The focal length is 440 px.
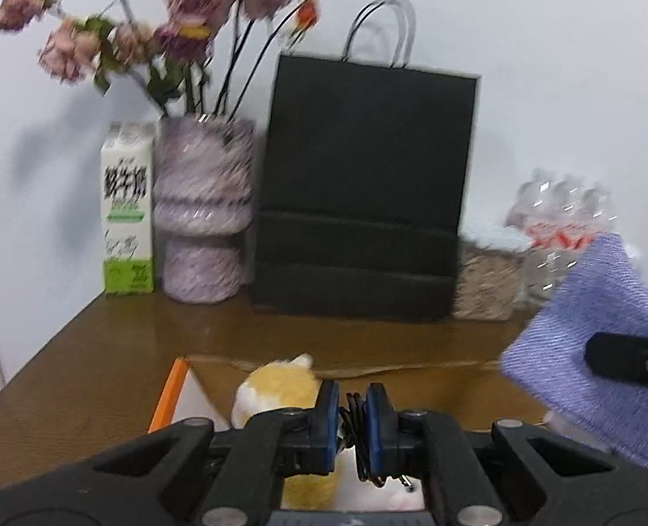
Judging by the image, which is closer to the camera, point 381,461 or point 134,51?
point 381,461

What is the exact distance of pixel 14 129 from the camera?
592 millimetres

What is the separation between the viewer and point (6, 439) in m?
0.260

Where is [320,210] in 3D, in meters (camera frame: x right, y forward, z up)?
(-0.005, 0.536, 0.064)

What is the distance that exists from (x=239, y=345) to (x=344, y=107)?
30.5 cm

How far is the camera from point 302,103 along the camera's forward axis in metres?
0.505

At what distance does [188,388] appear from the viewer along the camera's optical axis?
273 mm

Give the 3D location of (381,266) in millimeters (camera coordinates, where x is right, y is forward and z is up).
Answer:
(72, 550, -4)

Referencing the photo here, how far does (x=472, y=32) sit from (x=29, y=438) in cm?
73.7

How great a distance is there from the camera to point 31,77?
0.569 metres

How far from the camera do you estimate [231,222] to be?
0.538 metres

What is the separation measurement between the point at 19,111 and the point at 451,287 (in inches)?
29.95

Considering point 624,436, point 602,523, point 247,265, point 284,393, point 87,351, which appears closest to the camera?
point 602,523

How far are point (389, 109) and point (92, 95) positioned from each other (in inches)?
18.29

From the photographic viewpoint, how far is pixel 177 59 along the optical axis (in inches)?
16.22

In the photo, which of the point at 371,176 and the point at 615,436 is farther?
the point at 371,176

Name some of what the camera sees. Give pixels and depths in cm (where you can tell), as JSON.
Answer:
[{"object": "thin black coiled cable", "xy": [364, 463]}, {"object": "brown table", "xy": [124, 338], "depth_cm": 45.0}, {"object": "orange cardboard box", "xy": [171, 396], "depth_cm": 24.2}, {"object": "black paper bag", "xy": [363, 221], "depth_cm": 53.9}, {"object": "milk carton", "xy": [127, 233], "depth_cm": 55.0}]

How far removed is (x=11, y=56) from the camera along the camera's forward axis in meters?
0.554
